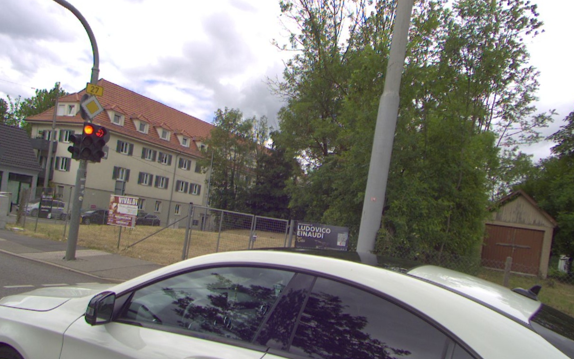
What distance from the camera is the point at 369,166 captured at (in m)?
11.2

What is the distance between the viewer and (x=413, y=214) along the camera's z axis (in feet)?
35.5

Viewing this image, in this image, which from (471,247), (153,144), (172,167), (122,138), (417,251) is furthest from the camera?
(172,167)

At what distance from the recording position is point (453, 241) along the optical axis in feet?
43.2

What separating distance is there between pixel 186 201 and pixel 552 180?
47569mm

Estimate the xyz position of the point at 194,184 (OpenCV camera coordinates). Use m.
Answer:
(-12.76, 0.70, 63.77)

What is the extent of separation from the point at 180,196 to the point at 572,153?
154ft

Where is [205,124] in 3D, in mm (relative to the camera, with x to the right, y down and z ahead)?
(-12535, -7985, 71698)

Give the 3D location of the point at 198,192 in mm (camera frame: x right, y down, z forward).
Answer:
(-12254, 1819, 64546)

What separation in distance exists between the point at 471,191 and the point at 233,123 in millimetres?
35107

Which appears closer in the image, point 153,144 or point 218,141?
point 218,141

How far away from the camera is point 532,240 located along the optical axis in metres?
22.0

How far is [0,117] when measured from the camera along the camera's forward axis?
50.6 meters

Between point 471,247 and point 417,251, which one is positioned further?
point 471,247

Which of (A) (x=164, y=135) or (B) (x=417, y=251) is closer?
(B) (x=417, y=251)

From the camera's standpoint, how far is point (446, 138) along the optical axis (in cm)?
1339

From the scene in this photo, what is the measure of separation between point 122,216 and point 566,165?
65.9ft

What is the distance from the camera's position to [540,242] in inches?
860

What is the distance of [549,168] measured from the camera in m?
23.3

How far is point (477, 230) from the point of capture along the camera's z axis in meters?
15.1

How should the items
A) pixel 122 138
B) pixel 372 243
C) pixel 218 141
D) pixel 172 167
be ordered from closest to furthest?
pixel 372 243 → pixel 218 141 → pixel 122 138 → pixel 172 167

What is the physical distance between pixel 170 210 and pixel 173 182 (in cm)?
339

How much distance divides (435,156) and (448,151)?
1.14 feet
